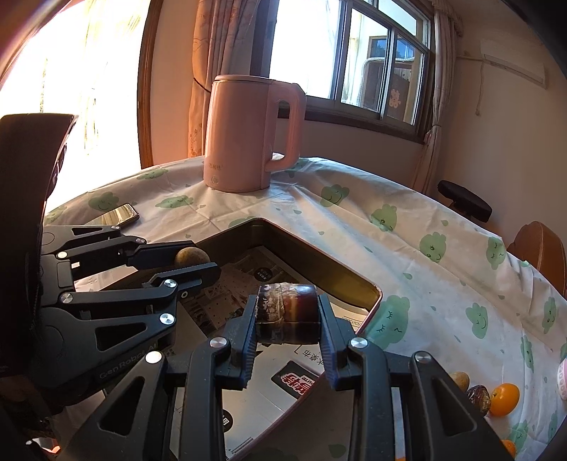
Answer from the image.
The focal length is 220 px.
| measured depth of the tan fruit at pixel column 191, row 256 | 142 mm. |
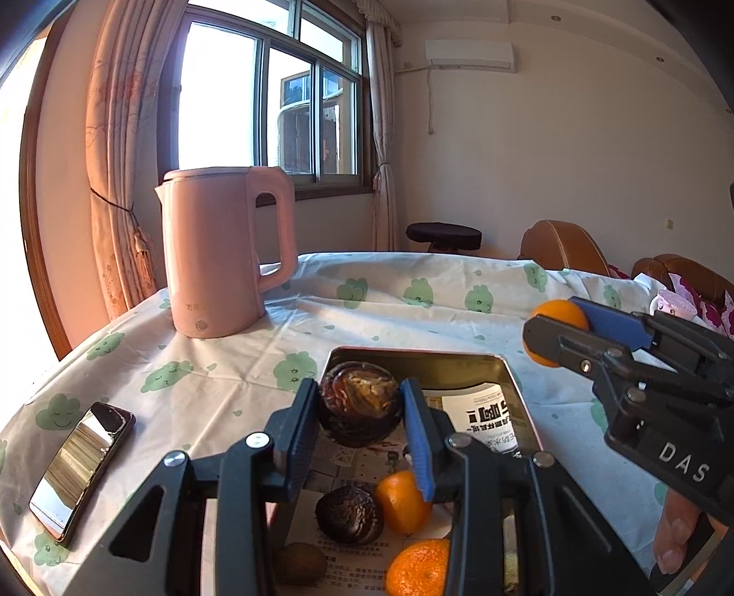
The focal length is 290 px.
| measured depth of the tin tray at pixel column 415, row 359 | 234 mm. |
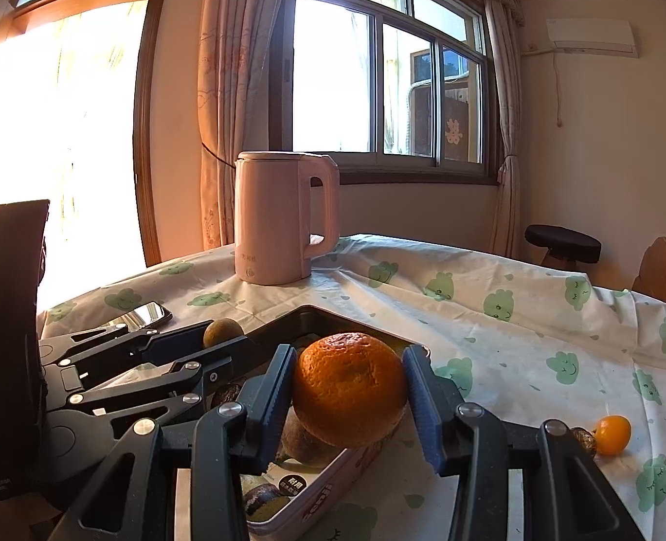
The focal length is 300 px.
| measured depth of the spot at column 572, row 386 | 219 mm. |
